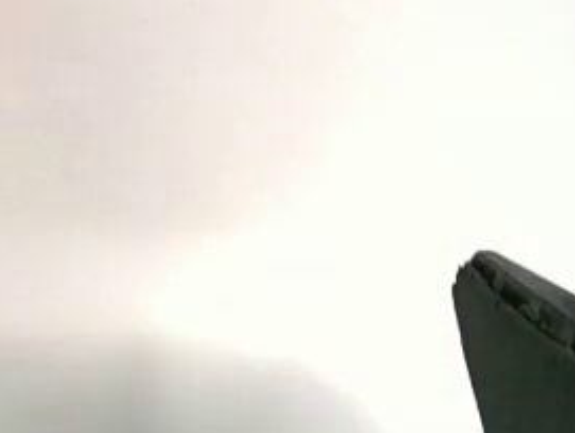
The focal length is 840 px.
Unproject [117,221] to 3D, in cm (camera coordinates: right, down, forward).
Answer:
(-7.1, 0.2, 33.8)

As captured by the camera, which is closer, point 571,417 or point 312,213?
point 571,417

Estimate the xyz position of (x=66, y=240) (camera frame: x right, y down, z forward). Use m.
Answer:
(-0.092, 0.010, 0.336)

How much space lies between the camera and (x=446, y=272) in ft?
1.110

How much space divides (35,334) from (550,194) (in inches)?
8.46

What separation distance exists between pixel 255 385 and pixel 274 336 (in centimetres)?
2.0

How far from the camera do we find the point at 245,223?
340mm

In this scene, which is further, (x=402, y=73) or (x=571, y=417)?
(x=402, y=73)

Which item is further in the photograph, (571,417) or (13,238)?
(13,238)

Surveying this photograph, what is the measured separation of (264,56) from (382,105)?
5.4 centimetres

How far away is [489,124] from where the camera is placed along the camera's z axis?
0.349 m

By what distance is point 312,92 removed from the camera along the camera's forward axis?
35.0 cm

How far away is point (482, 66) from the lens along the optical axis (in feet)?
1.161

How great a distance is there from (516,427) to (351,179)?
22.3cm

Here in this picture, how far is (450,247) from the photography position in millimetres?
340

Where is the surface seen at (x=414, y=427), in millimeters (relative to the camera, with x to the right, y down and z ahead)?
(46, 79, 328)

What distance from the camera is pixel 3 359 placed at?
0.326m

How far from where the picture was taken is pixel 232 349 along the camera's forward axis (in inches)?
13.02

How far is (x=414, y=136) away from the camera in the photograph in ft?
1.140

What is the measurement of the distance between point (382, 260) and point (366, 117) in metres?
0.059

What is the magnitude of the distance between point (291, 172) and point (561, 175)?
0.109 m
